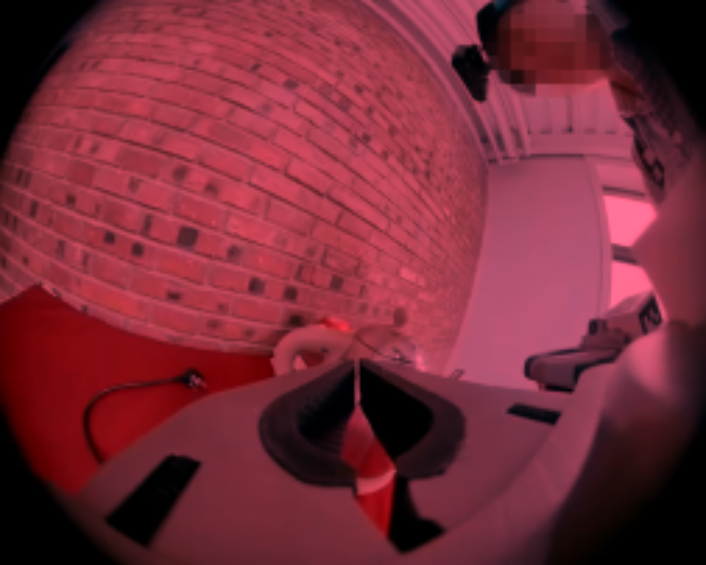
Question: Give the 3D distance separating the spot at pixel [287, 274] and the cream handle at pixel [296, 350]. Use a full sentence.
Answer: The cream handle at pixel [296, 350] lies at a distance from the spot at pixel [287, 274] of about 233 millimeters.

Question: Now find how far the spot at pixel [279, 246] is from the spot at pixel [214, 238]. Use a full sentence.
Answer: Going straight from the spot at pixel [214, 238] to the spot at pixel [279, 246] covers 140 millimeters.

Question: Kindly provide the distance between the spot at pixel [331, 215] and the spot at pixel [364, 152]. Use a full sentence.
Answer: The Euclidean distance from the spot at pixel [331, 215] to the spot at pixel [364, 152] measures 237 millimeters.

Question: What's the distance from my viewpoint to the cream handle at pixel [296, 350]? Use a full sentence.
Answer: The z-distance from the camera to the cream handle at pixel [296, 350] is 189 millimeters.

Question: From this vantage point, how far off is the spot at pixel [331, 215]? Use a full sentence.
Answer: The image puts the spot at pixel [331, 215] at a depth of 419 millimeters.

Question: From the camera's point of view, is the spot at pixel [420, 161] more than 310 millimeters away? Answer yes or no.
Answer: yes

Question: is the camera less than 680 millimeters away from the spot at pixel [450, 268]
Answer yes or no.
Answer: no

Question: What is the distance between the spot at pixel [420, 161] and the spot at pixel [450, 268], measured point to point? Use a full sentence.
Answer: A straight line from the spot at pixel [420, 161] to the spot at pixel [450, 268] would be 596 millimeters long.

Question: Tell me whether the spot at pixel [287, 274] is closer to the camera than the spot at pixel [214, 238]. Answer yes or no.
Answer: no

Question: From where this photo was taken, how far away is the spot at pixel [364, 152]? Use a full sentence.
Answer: The depth at the spot at pixel [364, 152] is 436 millimeters.

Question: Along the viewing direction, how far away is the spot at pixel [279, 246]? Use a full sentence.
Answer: The image puts the spot at pixel [279, 246] at a depth of 358 millimeters.

